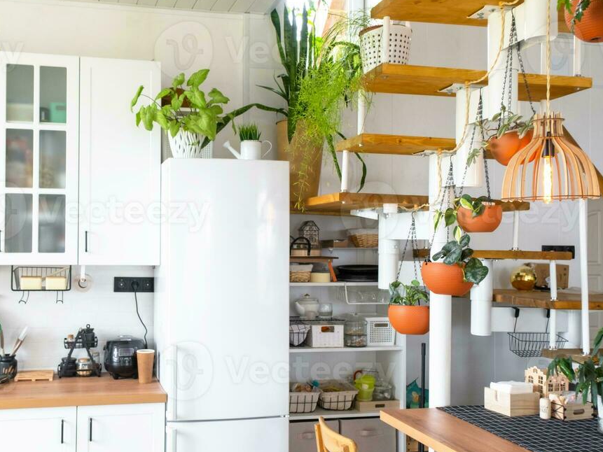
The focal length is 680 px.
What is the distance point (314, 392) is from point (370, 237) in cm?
90

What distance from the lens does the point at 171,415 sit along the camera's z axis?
302cm

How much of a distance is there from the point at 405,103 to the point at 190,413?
226 centimetres

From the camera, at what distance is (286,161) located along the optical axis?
3.22 metres

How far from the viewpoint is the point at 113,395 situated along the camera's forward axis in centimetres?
300

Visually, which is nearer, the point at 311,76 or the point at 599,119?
the point at 311,76

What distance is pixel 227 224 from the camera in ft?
10.2

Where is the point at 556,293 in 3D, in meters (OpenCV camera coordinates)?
(1.22, 0.33, 3.41)

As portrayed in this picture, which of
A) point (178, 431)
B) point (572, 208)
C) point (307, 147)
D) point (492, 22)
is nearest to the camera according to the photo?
point (492, 22)

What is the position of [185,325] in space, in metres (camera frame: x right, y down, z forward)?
(-0.53, 0.46, 3.04)

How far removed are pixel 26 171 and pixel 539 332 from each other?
108 inches

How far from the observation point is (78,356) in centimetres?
349

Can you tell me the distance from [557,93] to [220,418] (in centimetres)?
198

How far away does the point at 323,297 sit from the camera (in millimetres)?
3950

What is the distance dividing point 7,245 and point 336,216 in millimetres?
1838

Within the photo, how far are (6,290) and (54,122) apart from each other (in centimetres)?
93

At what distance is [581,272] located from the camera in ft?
9.96

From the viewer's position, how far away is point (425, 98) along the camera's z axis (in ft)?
13.8

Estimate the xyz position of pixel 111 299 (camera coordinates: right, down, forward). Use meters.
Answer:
(-1.02, 0.39, 3.54)

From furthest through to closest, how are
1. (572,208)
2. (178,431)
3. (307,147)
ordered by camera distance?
(572,208)
(307,147)
(178,431)

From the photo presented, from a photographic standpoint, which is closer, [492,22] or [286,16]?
[492,22]

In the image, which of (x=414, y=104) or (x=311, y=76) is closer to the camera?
(x=311, y=76)

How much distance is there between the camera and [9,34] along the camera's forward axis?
11.2ft
